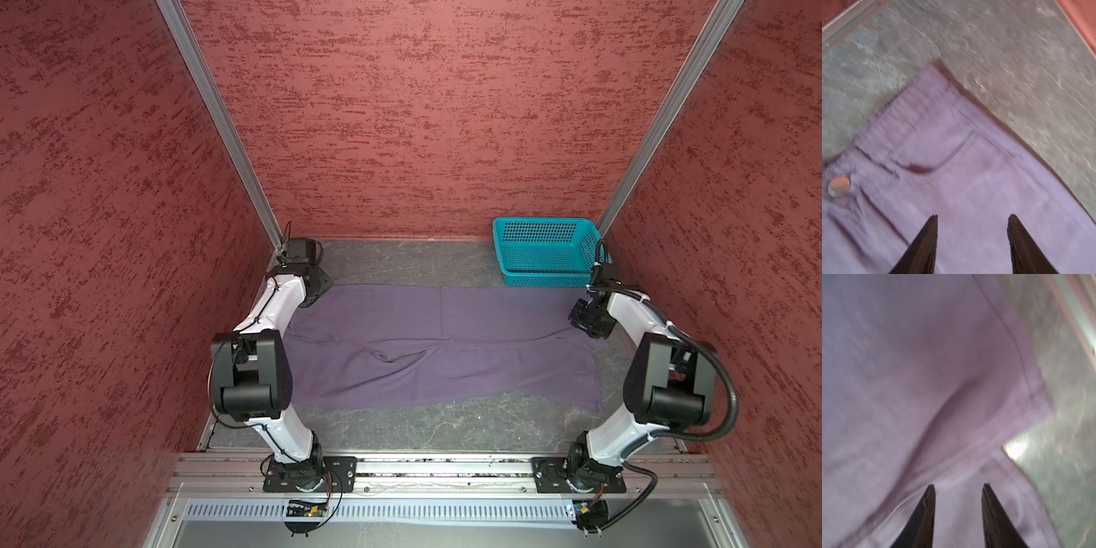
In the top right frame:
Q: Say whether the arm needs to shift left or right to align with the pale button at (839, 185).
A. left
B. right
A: A.
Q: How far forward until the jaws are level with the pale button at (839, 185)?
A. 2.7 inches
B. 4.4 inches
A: A.
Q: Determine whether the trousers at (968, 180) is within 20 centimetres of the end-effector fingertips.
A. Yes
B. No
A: A.
